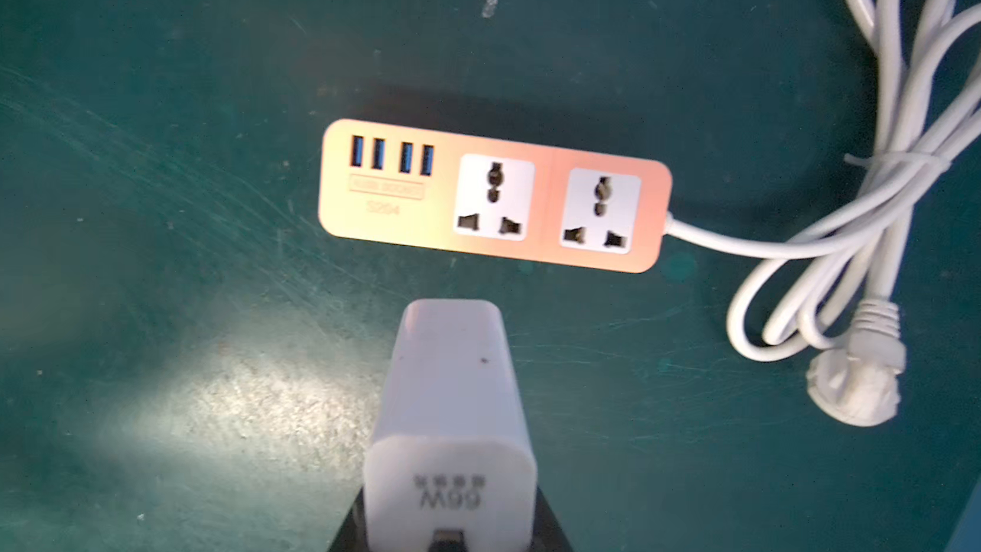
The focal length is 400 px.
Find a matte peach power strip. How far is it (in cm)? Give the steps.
Position in the image: (413, 185)
Edge pixels: (321, 174), (665, 221)
Size in pixels = sqrt((665 - 321)^2 + (221 - 174)^2) = 347 px
Real size: about 16.0 cm
Distance = focal length * real size / size in pixels = 400 * 16.0 / 347 = 18.4 cm
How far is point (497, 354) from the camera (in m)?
0.083
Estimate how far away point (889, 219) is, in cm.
19.1
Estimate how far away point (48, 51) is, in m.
0.195
